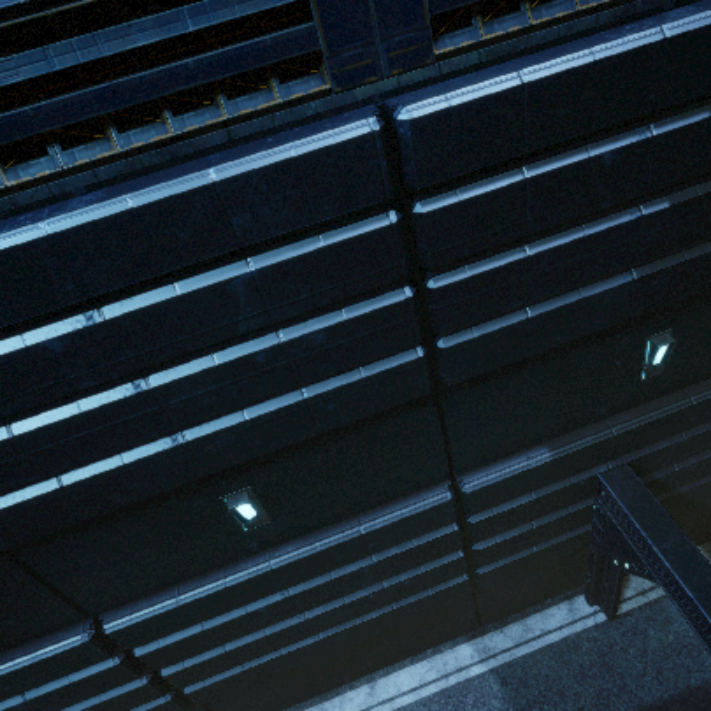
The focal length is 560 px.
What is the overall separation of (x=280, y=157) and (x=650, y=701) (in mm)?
12655

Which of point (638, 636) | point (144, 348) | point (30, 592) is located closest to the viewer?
point (144, 348)

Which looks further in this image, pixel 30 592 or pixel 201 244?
pixel 30 592

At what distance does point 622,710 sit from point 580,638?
1543 mm

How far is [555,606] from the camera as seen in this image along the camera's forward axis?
1289 cm

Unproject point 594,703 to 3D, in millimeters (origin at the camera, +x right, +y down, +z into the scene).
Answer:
(5003, 7270, 11305)

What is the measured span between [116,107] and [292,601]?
25.9 ft

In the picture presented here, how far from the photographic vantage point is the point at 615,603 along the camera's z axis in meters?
11.8

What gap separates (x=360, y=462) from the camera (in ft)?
26.9

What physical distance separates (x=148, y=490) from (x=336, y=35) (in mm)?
5529

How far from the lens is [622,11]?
550 cm

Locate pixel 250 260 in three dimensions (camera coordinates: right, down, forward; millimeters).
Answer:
(-1036, -938, 5698)

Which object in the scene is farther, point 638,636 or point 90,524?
point 638,636

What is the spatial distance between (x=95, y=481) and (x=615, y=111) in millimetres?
7082

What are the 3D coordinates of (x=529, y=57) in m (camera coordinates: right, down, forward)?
(1.71, -2.91, 5.47)

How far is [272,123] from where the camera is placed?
533cm

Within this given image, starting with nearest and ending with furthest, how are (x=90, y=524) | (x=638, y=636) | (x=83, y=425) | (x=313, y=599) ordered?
(x=83, y=425)
(x=90, y=524)
(x=313, y=599)
(x=638, y=636)

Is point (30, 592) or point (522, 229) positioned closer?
point (522, 229)

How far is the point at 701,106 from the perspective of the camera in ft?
19.6

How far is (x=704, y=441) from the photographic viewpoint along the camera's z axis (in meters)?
10.1

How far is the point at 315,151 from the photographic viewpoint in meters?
5.15

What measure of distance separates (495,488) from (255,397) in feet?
15.3

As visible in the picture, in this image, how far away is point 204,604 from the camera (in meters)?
8.95
